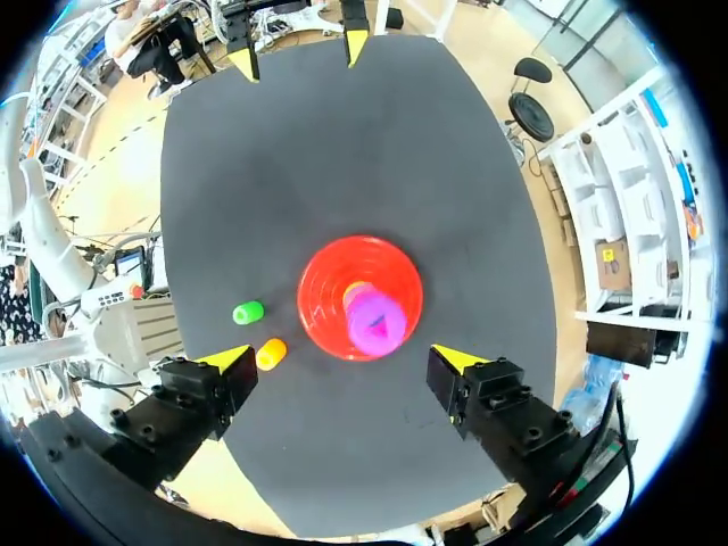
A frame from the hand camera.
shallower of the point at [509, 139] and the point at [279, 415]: the point at [279, 415]
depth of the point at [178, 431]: 4 cm
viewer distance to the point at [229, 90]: 36 cm
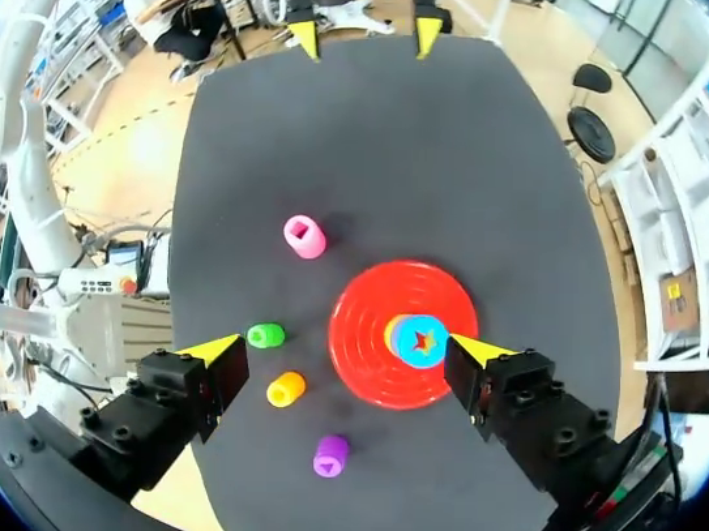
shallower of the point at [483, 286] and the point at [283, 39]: the point at [483, 286]
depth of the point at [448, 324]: 29 cm
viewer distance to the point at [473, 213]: 34 cm
